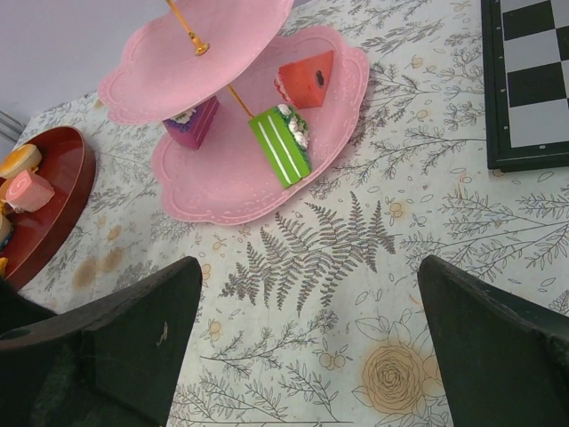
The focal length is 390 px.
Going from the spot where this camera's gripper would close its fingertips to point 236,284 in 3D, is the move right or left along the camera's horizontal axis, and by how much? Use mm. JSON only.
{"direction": "left", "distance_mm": 51}

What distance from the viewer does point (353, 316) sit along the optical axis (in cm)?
27.0

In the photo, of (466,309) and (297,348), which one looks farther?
(297,348)

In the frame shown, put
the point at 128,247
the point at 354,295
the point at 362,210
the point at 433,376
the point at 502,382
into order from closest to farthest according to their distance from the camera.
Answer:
the point at 502,382 < the point at 433,376 < the point at 354,295 < the point at 362,210 < the point at 128,247

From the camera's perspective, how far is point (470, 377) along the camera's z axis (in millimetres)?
98

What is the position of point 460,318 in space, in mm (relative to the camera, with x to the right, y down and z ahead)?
(50, 30, 106)

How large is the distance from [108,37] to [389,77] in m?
0.470

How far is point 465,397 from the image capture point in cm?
10.2

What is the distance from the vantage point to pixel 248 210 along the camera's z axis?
0.357m

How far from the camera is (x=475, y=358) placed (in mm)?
95

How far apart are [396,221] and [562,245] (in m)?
0.108

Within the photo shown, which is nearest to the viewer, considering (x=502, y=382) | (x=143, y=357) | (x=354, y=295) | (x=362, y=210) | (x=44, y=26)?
(x=502, y=382)

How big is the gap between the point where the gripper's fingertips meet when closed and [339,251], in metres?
0.157

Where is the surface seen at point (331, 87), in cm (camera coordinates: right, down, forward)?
(4.8, -12.9, 39.2)

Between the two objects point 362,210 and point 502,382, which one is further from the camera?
point 362,210

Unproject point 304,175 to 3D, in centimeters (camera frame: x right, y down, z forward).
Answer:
(1.8, -3.3, 34.1)

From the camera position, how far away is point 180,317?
0.425ft

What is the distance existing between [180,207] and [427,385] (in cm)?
28.0

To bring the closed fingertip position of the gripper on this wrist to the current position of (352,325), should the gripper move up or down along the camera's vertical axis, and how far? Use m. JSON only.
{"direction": "down", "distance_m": 0.058}

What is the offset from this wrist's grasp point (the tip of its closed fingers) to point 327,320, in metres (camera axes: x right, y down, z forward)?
(0.022, 0.058, 0.130)

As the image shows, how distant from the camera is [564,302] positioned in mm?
210

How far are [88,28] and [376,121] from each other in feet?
1.637

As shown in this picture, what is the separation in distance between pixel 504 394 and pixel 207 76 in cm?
30.2

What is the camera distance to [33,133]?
758 millimetres

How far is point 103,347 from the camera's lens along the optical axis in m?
0.084

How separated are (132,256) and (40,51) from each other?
1.484 ft

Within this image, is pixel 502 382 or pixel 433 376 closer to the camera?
pixel 502 382
